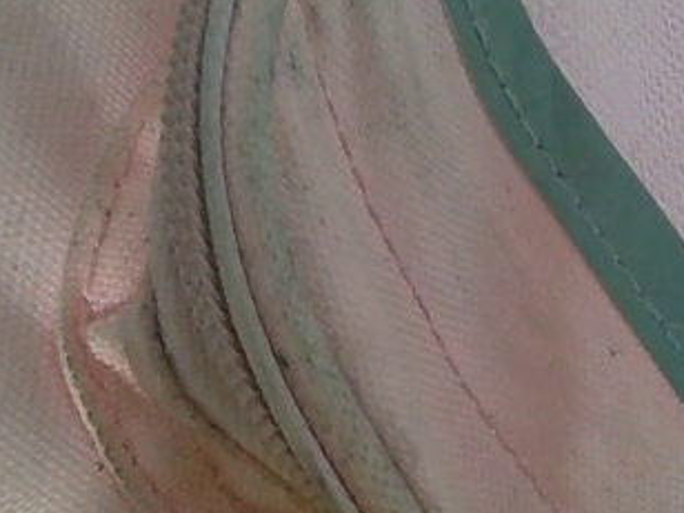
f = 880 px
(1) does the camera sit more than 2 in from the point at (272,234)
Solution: Yes
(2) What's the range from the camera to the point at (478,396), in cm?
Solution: About 9.6 cm
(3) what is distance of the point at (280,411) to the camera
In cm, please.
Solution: About 7.8 cm
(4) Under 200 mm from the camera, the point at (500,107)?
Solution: Yes
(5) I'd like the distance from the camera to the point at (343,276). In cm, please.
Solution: About 8.5 cm
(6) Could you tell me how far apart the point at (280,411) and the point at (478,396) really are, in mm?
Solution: About 27 mm
